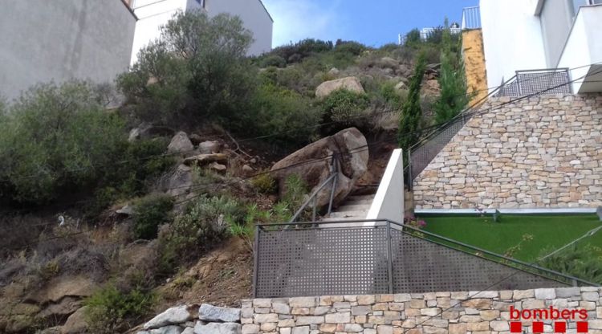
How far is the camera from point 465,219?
41.8 ft

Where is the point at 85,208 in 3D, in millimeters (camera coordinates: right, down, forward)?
(-4634, 889, 12391)

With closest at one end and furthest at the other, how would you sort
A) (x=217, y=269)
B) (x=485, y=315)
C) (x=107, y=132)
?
(x=485, y=315), (x=217, y=269), (x=107, y=132)

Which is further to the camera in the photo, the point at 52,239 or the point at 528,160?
the point at 528,160

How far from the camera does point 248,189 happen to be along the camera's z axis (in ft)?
39.9

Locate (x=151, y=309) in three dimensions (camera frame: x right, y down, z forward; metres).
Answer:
(-2.28, 2.17, 8.78)

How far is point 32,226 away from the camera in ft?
38.7

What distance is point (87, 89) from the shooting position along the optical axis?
14.9 metres

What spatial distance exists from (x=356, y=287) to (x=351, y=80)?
12.1 meters

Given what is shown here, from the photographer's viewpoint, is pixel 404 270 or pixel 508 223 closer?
pixel 404 270

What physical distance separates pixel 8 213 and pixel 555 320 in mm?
10840

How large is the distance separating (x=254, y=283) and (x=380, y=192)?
3.02m

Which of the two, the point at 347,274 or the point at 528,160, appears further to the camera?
the point at 528,160

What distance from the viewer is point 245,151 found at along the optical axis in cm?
1452

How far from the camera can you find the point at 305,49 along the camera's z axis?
31.2 m

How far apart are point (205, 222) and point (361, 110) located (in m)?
7.45

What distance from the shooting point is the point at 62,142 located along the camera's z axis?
12844mm

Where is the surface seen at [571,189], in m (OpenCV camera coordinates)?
(6.16, 0.50, 13.11)

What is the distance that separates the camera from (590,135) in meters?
13.8

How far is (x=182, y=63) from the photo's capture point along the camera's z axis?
15.9 metres

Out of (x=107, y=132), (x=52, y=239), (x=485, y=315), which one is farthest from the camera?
(x=107, y=132)

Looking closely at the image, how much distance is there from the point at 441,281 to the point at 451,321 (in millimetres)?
554

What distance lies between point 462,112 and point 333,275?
27.1 feet
